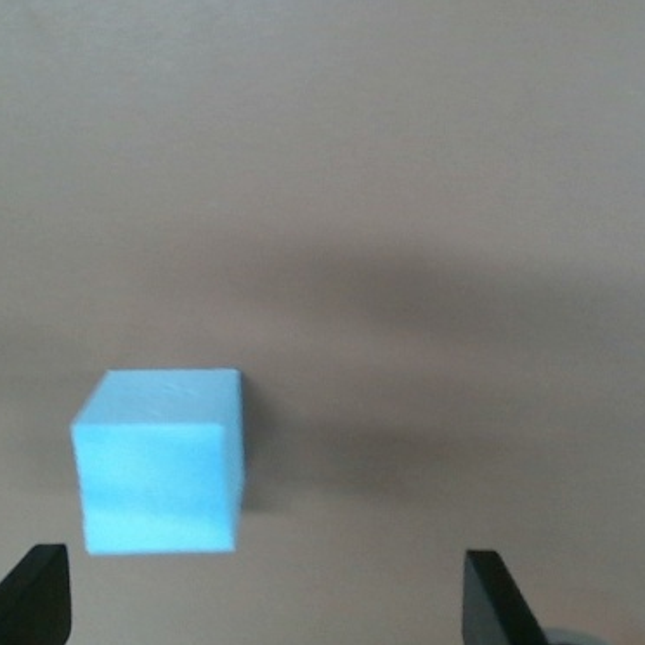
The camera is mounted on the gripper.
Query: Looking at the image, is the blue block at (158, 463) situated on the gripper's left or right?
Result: left
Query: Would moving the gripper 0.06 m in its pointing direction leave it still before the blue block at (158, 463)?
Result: yes
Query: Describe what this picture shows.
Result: A light blue cube sits on a plain greyish-brown surface, with the dark tips of a gripper showing at the bottom edge.
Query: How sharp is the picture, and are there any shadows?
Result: It is slightly soft and grainy, with blurry shadows across the surface.
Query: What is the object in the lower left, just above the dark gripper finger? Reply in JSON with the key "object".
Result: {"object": "blue cube"}
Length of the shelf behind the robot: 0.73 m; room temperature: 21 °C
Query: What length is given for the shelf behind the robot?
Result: 0.73 m
